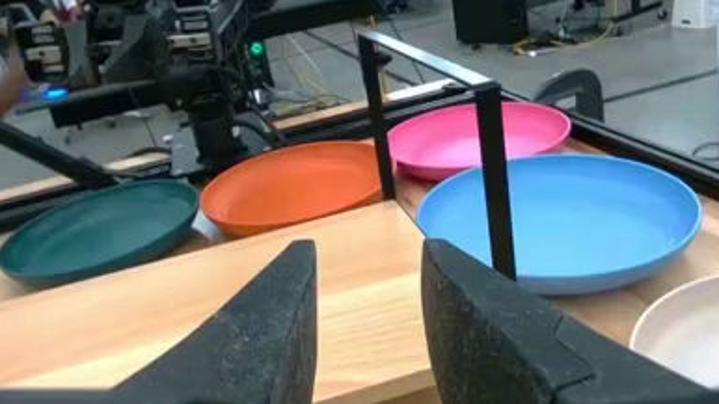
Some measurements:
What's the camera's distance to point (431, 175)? 23.4in
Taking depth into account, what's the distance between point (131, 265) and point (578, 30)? 167.2in
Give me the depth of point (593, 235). 18.6in
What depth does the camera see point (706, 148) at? 99.1in
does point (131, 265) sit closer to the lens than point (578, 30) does Yes
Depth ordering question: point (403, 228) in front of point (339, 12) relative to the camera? Yes
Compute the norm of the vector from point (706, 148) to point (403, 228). 98.2in
